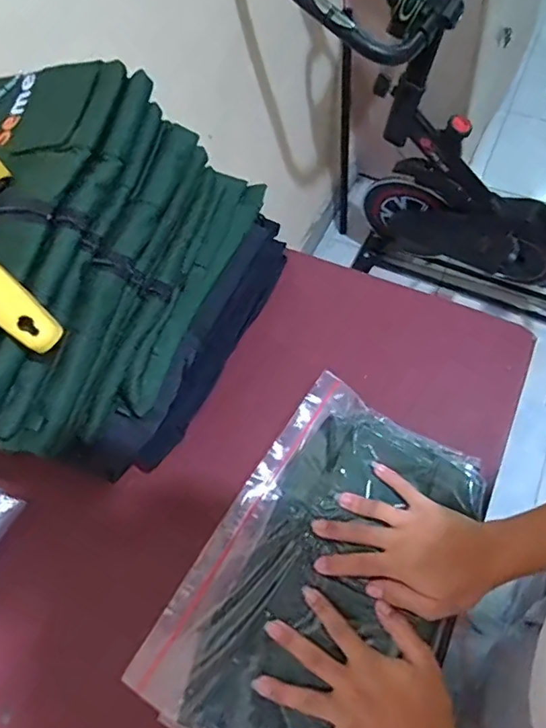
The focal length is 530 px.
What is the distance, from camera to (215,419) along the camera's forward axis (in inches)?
23.54

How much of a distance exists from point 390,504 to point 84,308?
293mm

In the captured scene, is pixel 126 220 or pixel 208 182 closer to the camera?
pixel 126 220

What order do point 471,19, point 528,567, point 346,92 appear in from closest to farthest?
point 528,567 → point 471,19 → point 346,92

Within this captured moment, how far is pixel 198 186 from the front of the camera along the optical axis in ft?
1.68

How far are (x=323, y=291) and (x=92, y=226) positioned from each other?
0.859ft

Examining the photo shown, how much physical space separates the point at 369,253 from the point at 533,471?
786 mm

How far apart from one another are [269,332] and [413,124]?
0.81 meters

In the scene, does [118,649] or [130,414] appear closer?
[130,414]

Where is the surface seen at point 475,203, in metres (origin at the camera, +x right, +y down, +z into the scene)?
(0.501, -0.400, 1.223)

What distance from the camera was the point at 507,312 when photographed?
4.881ft

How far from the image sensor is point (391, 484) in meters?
0.47

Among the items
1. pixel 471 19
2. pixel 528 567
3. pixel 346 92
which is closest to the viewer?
pixel 528 567

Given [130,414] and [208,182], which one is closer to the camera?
[130,414]

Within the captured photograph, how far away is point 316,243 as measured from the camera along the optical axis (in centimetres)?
173.5

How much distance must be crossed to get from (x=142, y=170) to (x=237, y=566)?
1.091 ft

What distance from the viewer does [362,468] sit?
477 mm

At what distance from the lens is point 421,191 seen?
128.3 cm

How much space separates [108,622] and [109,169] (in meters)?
0.39

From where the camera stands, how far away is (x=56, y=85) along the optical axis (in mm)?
449

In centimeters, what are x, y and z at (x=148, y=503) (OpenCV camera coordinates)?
(-12.0, 13.7, 57.3)

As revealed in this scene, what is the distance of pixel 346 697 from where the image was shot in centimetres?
41.3

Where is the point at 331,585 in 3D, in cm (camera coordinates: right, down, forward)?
(5.1, 18.2, 45.2)
